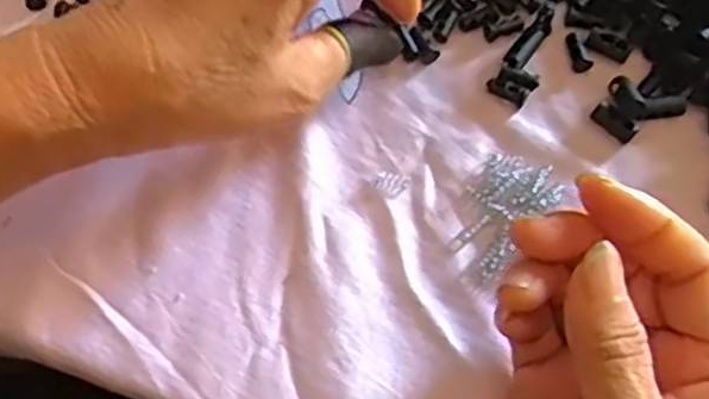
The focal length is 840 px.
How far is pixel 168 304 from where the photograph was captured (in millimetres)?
314

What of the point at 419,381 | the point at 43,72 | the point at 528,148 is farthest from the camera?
the point at 528,148

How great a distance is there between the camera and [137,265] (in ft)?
1.049

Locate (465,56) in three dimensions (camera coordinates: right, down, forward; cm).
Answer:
(4.6, -5.9, 34.9)

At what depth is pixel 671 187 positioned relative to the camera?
326 millimetres

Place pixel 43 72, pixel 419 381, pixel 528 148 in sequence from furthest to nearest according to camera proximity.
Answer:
pixel 528 148 → pixel 419 381 → pixel 43 72

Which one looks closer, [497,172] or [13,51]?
[13,51]

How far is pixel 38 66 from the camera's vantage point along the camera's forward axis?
26.0cm

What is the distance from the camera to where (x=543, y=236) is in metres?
0.251

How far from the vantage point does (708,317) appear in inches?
9.79

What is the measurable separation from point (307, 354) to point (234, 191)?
0.071 m

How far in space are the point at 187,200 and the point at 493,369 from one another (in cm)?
13.3

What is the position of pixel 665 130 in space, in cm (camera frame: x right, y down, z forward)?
(12.4, -2.7, 33.4)

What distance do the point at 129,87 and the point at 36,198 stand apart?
0.326 feet

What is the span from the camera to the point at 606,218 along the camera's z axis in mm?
255

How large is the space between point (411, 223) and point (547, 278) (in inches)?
3.01

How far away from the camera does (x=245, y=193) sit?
1.080ft

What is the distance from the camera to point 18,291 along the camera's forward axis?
0.317 m

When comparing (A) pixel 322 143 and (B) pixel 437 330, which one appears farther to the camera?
(A) pixel 322 143

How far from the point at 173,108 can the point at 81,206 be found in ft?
0.287

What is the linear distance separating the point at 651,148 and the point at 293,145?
0.465ft

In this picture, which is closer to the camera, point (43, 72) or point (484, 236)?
point (43, 72)

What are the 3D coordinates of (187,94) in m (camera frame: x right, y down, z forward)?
(-0.053, -0.033, 0.266)
